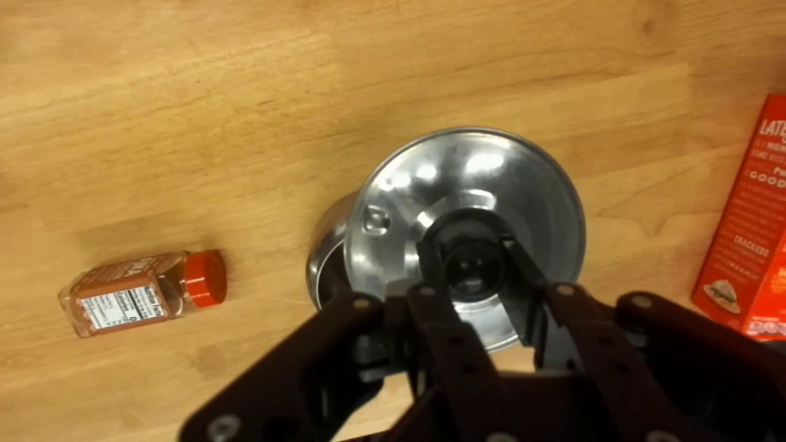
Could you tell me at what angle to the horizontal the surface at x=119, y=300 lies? 2 degrees.
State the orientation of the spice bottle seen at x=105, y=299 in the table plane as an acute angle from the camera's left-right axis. 10 degrees.
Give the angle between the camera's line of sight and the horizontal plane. 68 degrees.
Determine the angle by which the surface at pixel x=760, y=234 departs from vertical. 2 degrees.
